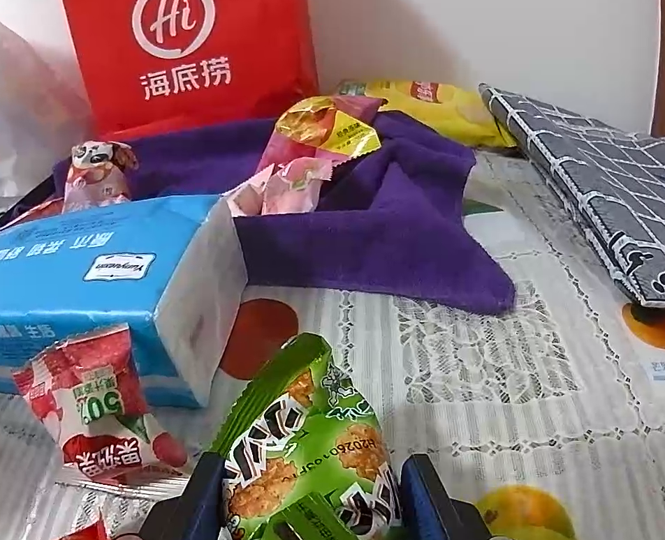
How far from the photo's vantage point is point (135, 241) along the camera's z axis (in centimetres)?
15.6

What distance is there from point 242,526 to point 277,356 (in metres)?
0.048

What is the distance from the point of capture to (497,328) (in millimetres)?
186

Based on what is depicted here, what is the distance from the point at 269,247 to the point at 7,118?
369mm

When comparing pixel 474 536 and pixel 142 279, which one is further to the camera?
pixel 142 279

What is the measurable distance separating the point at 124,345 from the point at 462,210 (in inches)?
8.67

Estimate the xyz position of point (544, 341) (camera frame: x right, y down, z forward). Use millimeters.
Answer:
(96, 29, 177)

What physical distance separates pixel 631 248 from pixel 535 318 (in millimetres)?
74

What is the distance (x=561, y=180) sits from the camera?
25.4 cm

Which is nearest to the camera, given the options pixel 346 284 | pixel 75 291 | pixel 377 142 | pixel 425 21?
pixel 75 291

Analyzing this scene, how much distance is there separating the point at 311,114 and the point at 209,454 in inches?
9.46

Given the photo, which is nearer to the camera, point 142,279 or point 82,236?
point 142,279

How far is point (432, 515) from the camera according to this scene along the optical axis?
0.262 feet

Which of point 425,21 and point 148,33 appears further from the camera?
point 425,21

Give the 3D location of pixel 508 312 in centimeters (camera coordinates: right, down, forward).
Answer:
(8.4, 1.8, 19.4)

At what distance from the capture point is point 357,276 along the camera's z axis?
21.3cm

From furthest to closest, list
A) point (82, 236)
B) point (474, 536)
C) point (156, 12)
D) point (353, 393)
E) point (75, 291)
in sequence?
1. point (156, 12)
2. point (82, 236)
3. point (75, 291)
4. point (353, 393)
5. point (474, 536)

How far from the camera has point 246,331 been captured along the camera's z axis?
196 mm

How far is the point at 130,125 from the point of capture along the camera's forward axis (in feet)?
1.296

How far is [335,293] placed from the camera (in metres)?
0.214

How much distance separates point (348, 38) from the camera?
44.7cm

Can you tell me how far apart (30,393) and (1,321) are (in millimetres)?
34

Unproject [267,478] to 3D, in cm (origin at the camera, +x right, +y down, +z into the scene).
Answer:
(-1.5, 4.8, 9.0)
